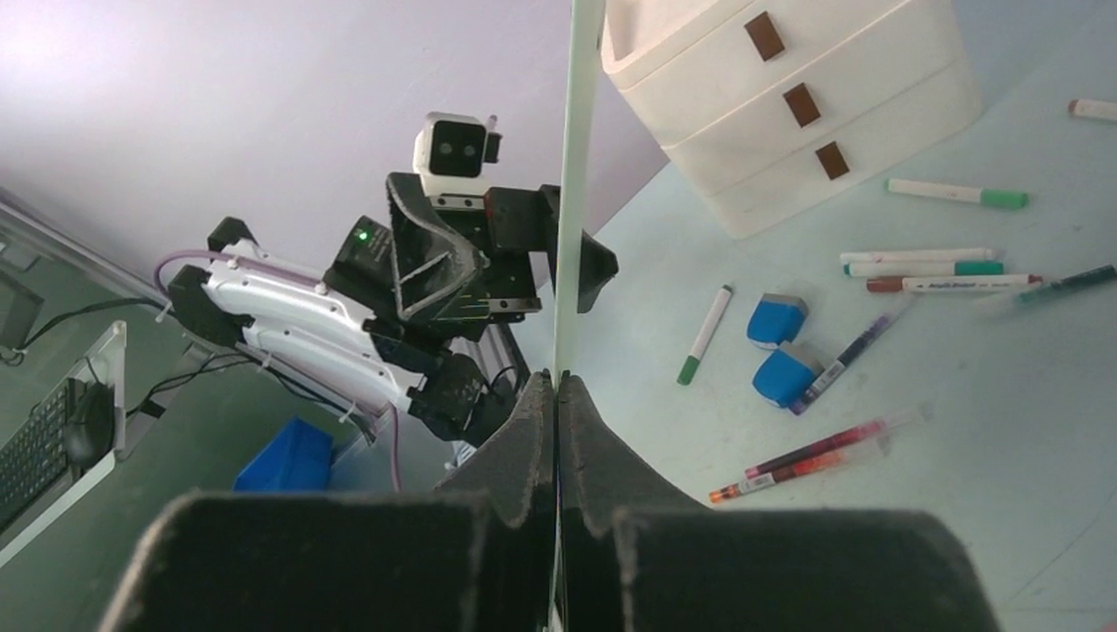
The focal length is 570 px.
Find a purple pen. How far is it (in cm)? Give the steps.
Location: (885, 319)
Opposite edges: (792, 412), (909, 295)
Span in the image = √((909 - 792)² + (412 - 295)²) = 165 px
Actual span ≈ 14.0 cm
Depth = focal length × actual span / span in the image = 570 × 14.0 / 165 = 48.4 cm
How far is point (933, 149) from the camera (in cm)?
55.4
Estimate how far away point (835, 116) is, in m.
0.540
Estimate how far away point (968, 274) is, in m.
0.451
